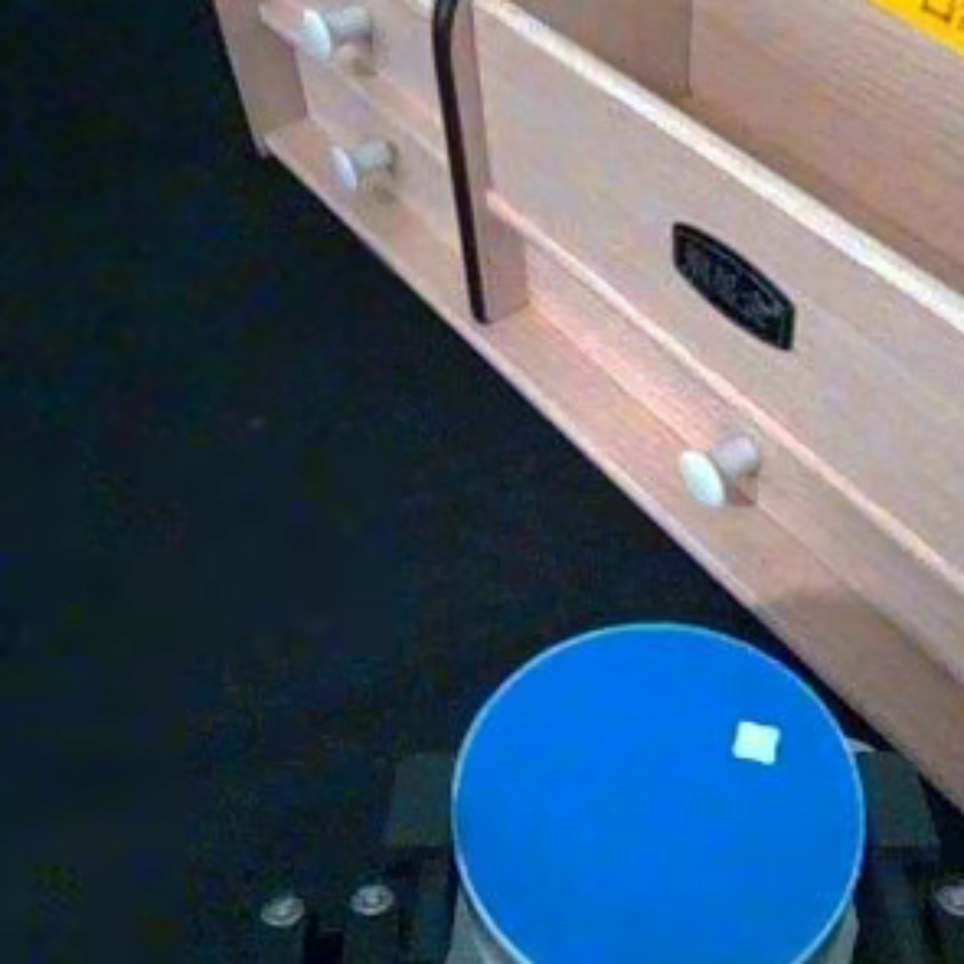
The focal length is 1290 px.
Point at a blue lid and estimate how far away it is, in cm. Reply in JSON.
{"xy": [658, 802], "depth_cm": 14.5}
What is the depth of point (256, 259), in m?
0.337
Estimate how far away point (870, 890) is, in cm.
14.3
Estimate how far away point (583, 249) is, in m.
0.257
